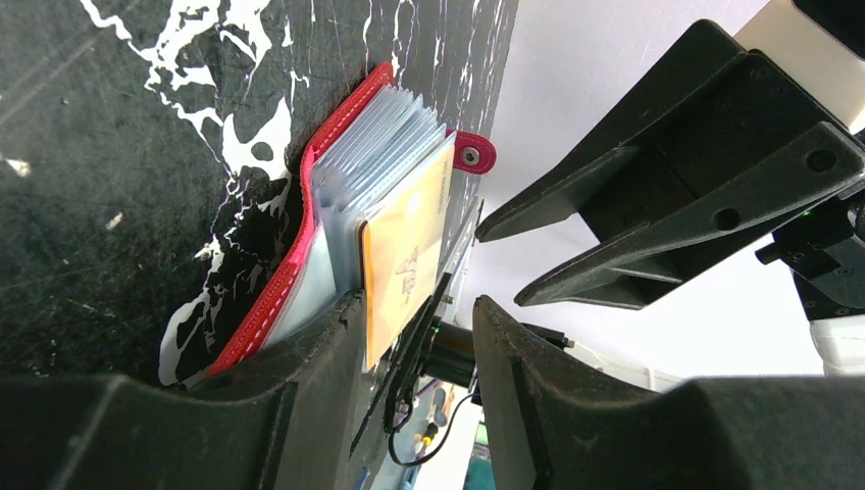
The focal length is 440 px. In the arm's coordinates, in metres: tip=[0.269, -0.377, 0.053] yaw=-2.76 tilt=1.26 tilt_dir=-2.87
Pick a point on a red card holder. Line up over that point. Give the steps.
Red card holder: pixel (247, 339)
Where the gripper would land: (379, 290)
Gap right in the image: about -0.040 m
Gap up in the image: about 0.038 m (as if seen from straight overhead; perspective puts the point's pixel below the landing spot)
Image right, in the arm's axes = (cos(yaw), sin(yaw)) = (cos(-2.76), sin(-2.76)) = (-0.928, -0.372)
Image up, in the arm's axes = (-sin(yaw), cos(yaw)) = (0.372, -0.928)
Move = gap right * image right + gap up * image up = -0.040 * (-0.928, -0.372) + 0.038 * (0.372, -0.928) = (0.051, -0.020) m
Target = tip + move = (0.269, -0.377) + (0.051, -0.020) = (0.320, -0.397) m
Length of the move = sqrt(0.051^2 + (-0.020)^2) = 0.055 m
Lined up to begin with (within 0.02 m)? 0.055 >= 0.02, so no
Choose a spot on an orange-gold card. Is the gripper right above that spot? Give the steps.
Orange-gold card: pixel (401, 234)
Where the gripper would land: (379, 290)
Gap right in the image: about 0.017 m
Gap up in the image: about 0.011 m
Image right, in the arm's axes = (cos(yaw), sin(yaw)) = (cos(-2.76), sin(-2.76)) = (-0.928, -0.372)
Image up, in the arm's axes = (-sin(yaw), cos(yaw)) = (0.372, -0.928)
Move = gap right * image right + gap up * image up = 0.017 * (-0.928, -0.372) + 0.011 * (0.372, -0.928) = (-0.012, -0.017) m
Target = tip + move = (0.269, -0.377) + (-0.012, -0.017) = (0.257, -0.394) m
Length of the move = sqrt((-0.012)^2 + (-0.017)^2) = 0.021 m
Lined up (within 0.02 m)? 0.021 >= 0.02, so no
